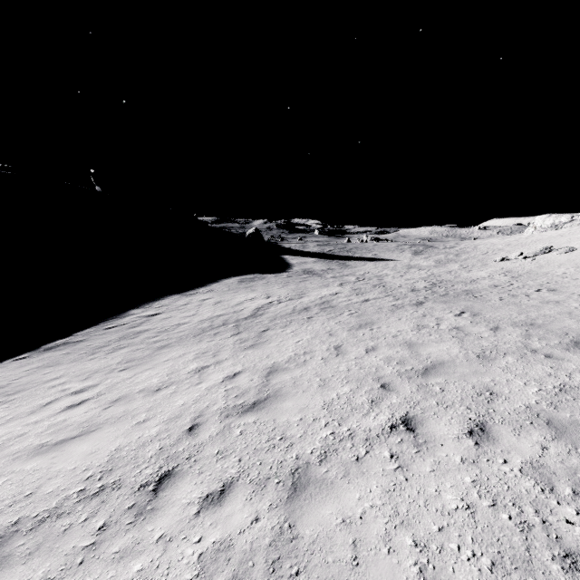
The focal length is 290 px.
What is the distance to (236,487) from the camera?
4.28 m

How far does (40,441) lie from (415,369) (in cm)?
857

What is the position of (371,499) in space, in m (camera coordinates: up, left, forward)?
(-2.70, -1.04, 3.73)

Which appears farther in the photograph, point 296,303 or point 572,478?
point 296,303

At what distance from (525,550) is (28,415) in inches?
405

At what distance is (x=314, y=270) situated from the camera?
35.0m

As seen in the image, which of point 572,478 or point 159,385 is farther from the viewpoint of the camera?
point 159,385

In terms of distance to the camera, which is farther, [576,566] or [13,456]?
[13,456]

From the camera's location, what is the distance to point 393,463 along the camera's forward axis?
14.0 ft

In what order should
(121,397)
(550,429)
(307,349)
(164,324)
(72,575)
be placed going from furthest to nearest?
(164,324), (307,349), (121,397), (550,429), (72,575)

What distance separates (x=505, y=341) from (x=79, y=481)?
33.7 feet

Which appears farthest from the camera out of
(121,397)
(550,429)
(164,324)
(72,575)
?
(164,324)

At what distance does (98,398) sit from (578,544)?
31.7 ft

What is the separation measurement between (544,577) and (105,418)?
7.92 m

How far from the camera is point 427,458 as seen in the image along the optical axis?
425 cm

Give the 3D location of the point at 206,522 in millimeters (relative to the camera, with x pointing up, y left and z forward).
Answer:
(-3032, 1094, 3783)

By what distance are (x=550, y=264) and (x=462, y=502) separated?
85.6 feet

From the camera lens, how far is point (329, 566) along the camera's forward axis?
3.04 meters

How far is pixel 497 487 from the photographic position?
365 cm

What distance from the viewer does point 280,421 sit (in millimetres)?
5711

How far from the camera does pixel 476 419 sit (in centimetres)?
498

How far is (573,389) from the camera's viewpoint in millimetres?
5504

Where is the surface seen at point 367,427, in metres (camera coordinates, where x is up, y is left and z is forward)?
(-2.44, -1.37, 5.14)
